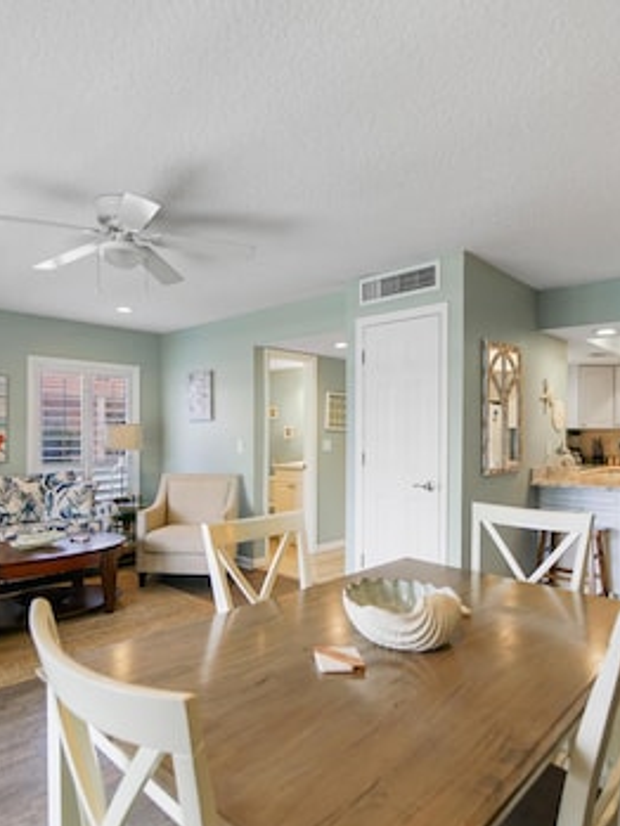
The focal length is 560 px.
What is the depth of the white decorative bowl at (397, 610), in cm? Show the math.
Edges: (341, 600), (469, 613)
Physical span: about 31.5 cm
Span in the image = sqrt((469 - 341)^2 + (613 - 600)^2) = 129 px
Depth = focal length * physical span / span in the image = 560 * 31.5 / 129 = 136.7 cm
